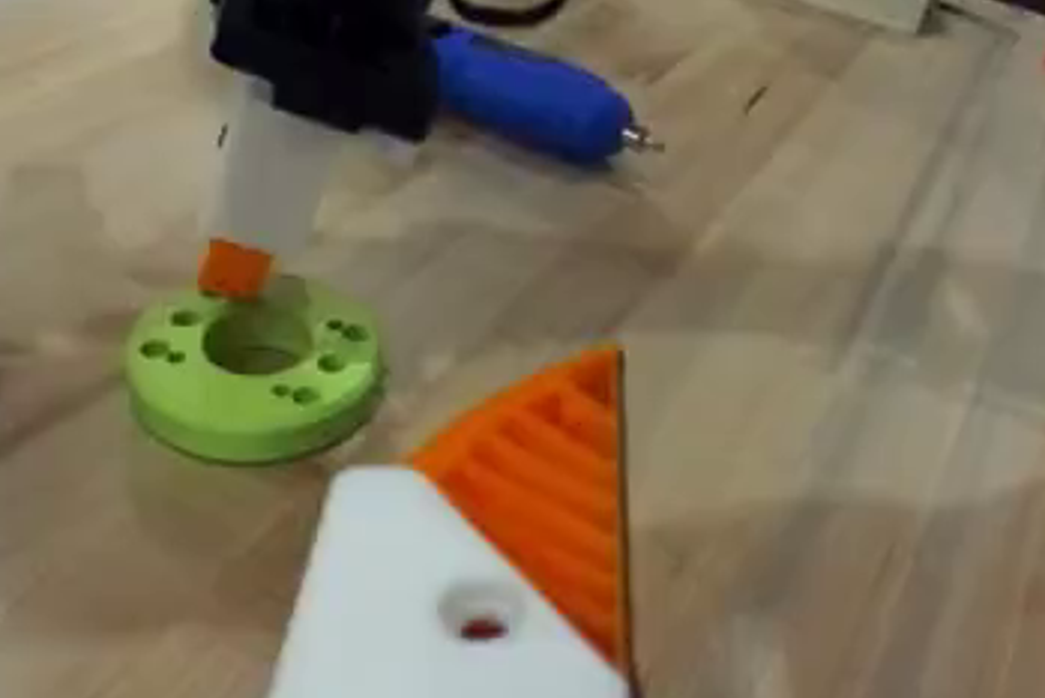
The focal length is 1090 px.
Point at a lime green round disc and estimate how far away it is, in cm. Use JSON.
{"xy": [253, 372], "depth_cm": 40.8}
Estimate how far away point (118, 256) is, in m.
0.455
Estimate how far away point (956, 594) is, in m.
0.383
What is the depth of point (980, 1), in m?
0.900
